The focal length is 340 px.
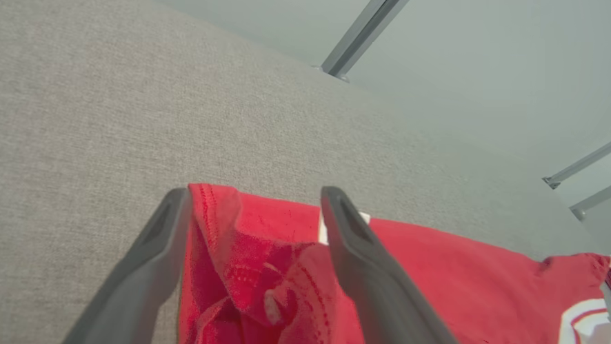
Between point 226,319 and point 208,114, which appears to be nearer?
point 226,319

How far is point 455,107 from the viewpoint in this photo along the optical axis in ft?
2.967

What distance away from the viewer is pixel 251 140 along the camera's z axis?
0.225 metres

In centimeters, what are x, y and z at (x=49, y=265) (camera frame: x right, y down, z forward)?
(-9.6, 3.6, 11.7)

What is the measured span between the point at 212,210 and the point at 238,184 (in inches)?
1.61

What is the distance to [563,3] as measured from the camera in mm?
707

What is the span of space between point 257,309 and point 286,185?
9.2 centimetres

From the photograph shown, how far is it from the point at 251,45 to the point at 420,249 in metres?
0.236

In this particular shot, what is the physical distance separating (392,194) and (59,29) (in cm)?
26.7

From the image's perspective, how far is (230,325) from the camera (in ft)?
0.451

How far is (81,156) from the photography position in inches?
5.82

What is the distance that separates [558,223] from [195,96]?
20.25 inches

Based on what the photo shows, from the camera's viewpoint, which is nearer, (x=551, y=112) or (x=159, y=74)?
(x=159, y=74)

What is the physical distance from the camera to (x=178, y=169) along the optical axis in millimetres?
177

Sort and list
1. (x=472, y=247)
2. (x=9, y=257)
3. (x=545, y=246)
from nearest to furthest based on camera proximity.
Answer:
(x=9, y=257), (x=472, y=247), (x=545, y=246)

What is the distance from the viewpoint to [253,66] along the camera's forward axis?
29.6cm

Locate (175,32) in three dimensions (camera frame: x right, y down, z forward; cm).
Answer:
(-10.9, -11.8, 26.7)

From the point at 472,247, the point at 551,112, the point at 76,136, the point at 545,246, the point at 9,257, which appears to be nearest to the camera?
the point at 9,257

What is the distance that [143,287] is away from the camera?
0.227 feet

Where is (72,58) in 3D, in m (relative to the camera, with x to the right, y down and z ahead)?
(-0.140, -0.068, 0.182)

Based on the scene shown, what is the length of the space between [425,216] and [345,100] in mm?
139

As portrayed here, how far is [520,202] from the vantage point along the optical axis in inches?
18.08

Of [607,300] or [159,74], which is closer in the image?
[159,74]
